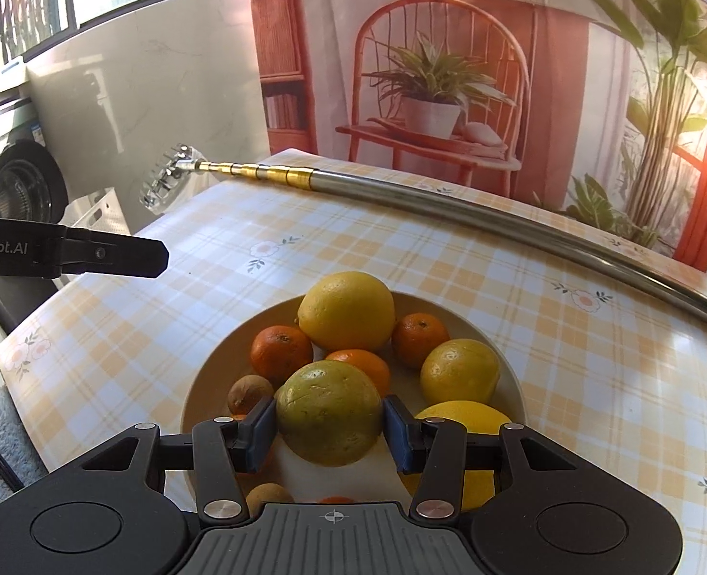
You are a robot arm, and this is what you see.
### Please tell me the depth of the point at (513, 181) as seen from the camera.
about 0.727 m

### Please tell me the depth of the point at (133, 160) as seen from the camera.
about 1.149 m

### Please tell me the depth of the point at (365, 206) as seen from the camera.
about 0.429 m

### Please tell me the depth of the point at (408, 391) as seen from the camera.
about 0.219 m

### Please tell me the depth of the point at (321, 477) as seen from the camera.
about 0.175 m

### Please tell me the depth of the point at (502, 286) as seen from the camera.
about 0.311 m

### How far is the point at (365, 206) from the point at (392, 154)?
about 0.497 m

